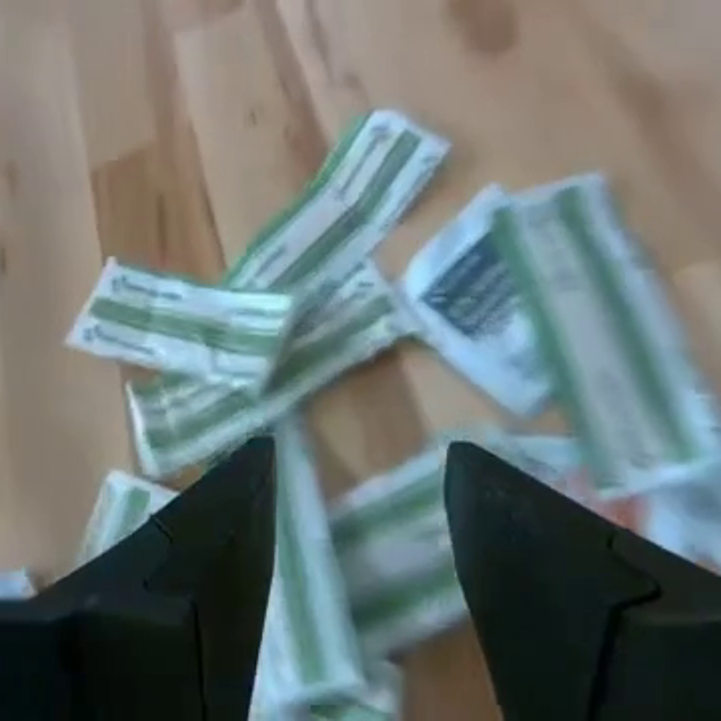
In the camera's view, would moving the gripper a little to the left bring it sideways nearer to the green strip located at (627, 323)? No
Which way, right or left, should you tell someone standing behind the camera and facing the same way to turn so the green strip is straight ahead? Right
